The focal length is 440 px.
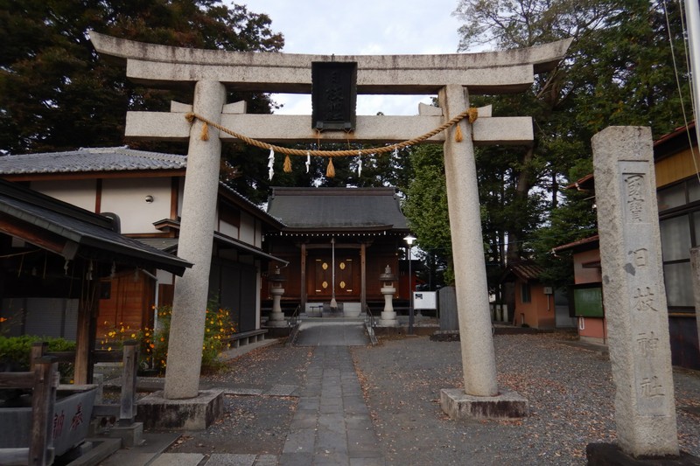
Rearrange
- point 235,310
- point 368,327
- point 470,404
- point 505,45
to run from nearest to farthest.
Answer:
point 470,404 → point 235,310 → point 368,327 → point 505,45

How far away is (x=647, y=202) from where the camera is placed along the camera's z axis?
4020mm

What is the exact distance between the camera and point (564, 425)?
5602mm

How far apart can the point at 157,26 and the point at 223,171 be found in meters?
7.82

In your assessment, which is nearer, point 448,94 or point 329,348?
point 448,94

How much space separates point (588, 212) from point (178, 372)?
1624 centimetres

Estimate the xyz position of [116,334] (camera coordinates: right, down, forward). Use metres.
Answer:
(-5.29, 2.30, 9.99)

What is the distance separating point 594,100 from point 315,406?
43.2ft

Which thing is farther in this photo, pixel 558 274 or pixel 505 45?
pixel 505 45

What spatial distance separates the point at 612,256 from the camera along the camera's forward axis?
13.2ft

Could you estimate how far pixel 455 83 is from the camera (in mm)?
6641

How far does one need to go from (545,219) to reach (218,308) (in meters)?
20.5

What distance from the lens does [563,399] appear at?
705 cm

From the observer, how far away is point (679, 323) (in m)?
10.1

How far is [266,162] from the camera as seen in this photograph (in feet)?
94.5

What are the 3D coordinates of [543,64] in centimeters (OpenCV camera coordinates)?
(287, -250, 652)

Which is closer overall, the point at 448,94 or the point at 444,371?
the point at 448,94

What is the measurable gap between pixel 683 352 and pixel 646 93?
758cm

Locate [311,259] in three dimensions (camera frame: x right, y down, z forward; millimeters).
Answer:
(-2148, 1481, 24859)

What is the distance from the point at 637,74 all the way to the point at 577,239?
6.32 meters

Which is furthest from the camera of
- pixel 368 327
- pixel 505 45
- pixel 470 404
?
pixel 505 45

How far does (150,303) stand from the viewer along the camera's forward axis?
10.7 meters

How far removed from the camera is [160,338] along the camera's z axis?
29.2 ft
